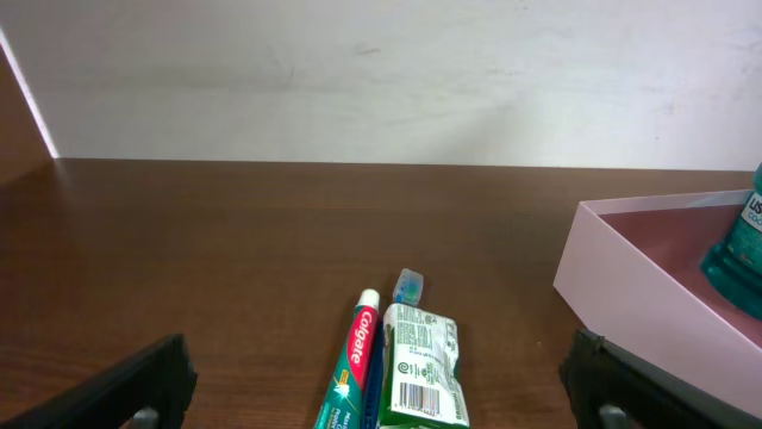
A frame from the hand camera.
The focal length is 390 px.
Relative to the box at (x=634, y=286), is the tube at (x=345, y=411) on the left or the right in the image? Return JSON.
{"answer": "left"}

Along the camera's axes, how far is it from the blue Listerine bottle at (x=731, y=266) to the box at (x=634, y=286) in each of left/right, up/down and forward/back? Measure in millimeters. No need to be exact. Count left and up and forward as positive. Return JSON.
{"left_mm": 149, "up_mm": -2, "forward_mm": -89}

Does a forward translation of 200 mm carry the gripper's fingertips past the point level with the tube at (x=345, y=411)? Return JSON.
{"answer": true}

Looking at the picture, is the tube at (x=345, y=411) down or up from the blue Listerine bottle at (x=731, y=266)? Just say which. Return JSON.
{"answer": "down"}

